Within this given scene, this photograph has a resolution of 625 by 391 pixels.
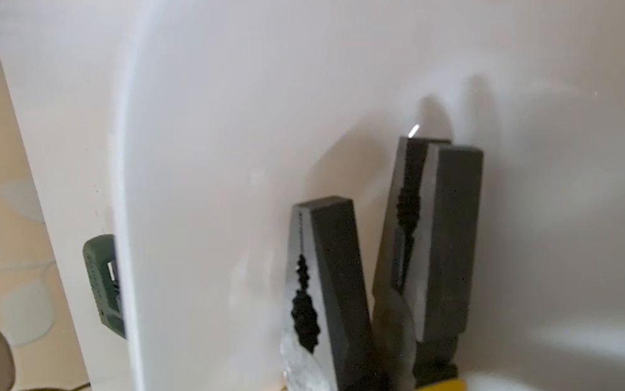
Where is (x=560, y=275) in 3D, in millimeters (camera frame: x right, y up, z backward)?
(52, -16, -81)

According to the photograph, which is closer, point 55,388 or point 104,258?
point 104,258

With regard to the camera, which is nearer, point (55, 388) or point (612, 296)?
point (612, 296)

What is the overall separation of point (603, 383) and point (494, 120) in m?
0.06

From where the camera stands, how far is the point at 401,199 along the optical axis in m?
0.09

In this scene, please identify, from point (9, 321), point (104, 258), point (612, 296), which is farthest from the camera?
point (9, 321)

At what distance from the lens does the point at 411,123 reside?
0.326 feet

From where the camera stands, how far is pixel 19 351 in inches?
20.50

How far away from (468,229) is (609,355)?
3.6 centimetres

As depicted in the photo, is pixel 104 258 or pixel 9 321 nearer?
pixel 104 258

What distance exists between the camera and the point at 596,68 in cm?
7.0

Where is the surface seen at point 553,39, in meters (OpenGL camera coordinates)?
(0.044, 0.026, -0.075)

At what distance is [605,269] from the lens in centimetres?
7.4

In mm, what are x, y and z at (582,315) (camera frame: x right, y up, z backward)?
(55, -23, -78)

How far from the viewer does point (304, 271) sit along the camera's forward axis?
0.332ft

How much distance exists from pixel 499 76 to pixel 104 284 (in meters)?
0.25

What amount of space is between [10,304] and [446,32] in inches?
22.96

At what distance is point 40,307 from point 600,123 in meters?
0.61

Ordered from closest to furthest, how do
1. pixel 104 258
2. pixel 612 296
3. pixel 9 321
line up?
pixel 612 296 < pixel 104 258 < pixel 9 321

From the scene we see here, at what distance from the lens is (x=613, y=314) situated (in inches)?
2.91

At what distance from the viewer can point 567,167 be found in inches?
3.03

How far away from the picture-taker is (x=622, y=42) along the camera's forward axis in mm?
67
